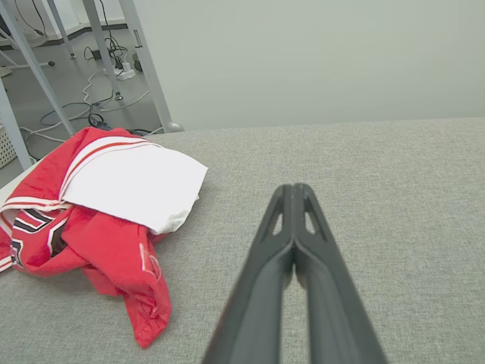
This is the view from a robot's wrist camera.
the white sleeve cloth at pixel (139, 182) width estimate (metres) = 0.102
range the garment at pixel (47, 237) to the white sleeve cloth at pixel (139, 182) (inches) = 3.2
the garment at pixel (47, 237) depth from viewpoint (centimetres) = 24.9
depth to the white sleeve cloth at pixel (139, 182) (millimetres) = 284
